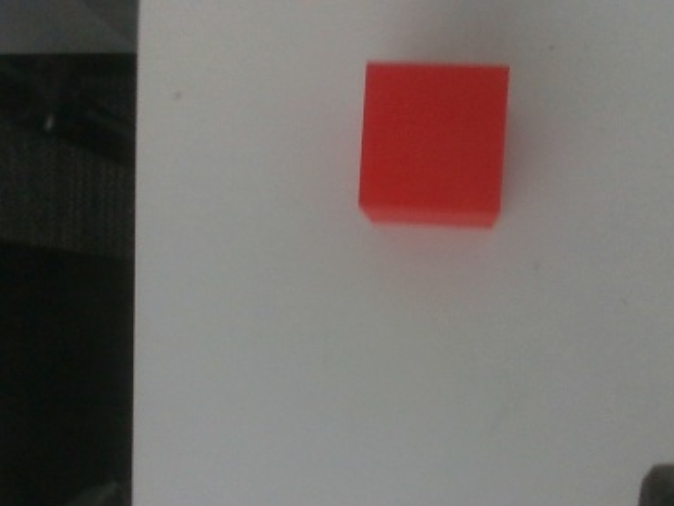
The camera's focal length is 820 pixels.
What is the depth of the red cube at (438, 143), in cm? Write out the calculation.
Actual size: about 4.6 cm
Edges: (361, 140), (502, 147)
Size in pixels = sqrt((502 - 361)^2 + (147 - 140)^2) = 141 px
Distance from the camera = focal length * actual size / size in pixels = 820 * 4.6 / 141 = 26.8 cm
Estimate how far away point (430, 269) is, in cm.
32.6
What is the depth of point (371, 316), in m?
0.33
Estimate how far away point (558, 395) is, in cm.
32.0
